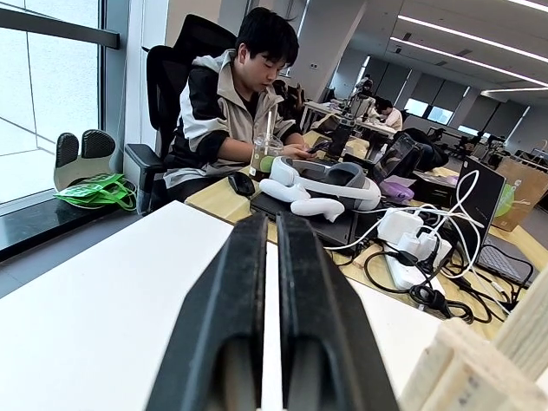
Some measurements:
Question: Is point column 192, row 105 nearer the camera than point column 170, row 153 is? True or false?
Answer: true

Question: Is point column 252, row 178 nearer the camera than point column 195, row 34 is? True or false?
Answer: true

Question: Is point column 269, row 169 nearer the camera than point column 125, row 35 is? True or false?
Answer: true

Question: what is distance of point column 291, row 128 to the camera
Roughly is fine.
Answer: 128 centimeters

Question: Calculate the distance from point column 269, row 169 to point column 170, row 153. Roughly is fine.
Answer: 55 centimeters

Question: Calculate the distance from point column 291, row 128 to point column 252, row 178. Roughly is fine.
Answer: 57 centimeters

